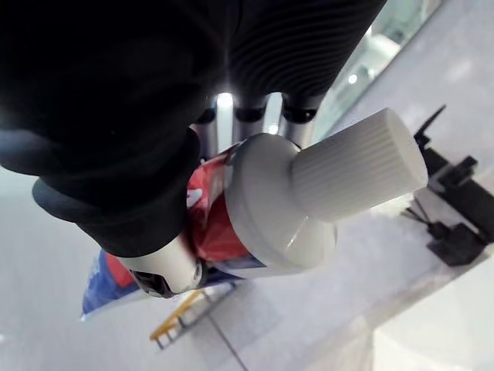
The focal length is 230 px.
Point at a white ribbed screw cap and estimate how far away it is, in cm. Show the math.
Pixel: (360, 170)
Edges: (339, 132), (371, 207)
Apparent span = sqrt((371 - 339)^2 + (207 - 132)^2) = 82 px
True span ≈ 2.9 cm
Depth = focal length * true span / apparent span = 230 * 2.9 / 82 = 8.1 cm
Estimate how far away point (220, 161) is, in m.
0.102
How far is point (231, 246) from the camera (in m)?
0.102
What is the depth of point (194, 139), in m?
0.082
